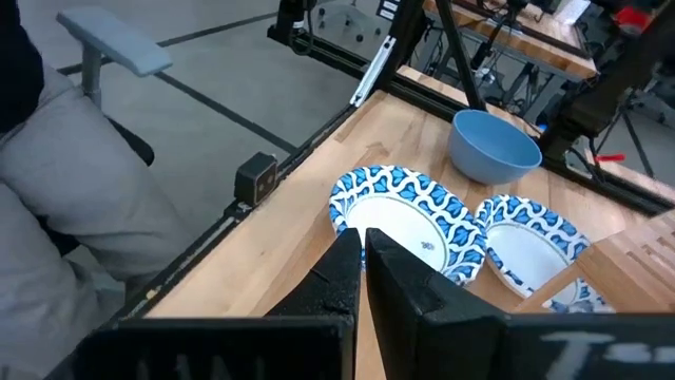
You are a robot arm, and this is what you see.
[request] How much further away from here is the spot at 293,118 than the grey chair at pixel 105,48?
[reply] about 4.8 feet
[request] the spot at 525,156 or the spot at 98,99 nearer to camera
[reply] the spot at 525,156
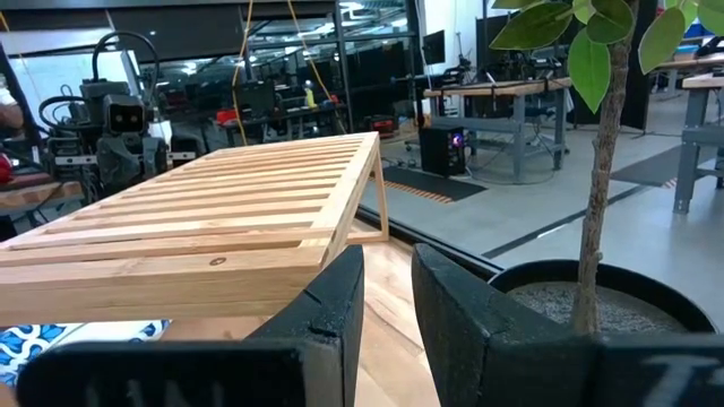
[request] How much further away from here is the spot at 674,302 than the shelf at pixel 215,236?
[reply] about 0.3 feet
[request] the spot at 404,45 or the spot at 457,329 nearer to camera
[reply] the spot at 457,329
